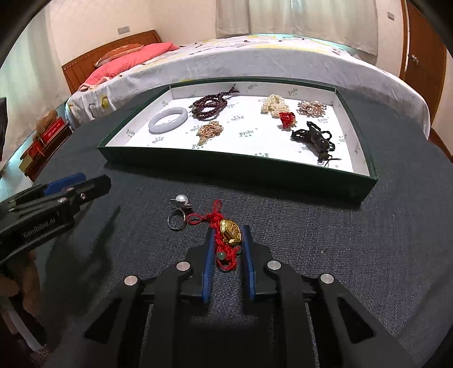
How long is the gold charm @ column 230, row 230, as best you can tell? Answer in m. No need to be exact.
0.02
